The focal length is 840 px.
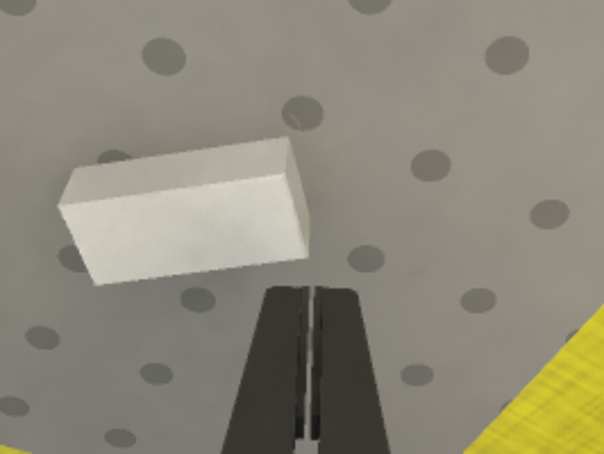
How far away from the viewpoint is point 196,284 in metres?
0.254

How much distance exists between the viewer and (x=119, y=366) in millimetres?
279

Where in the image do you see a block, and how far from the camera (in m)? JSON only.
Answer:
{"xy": [189, 212], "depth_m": 0.213}

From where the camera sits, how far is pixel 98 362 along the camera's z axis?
27.8cm

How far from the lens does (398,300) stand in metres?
0.255
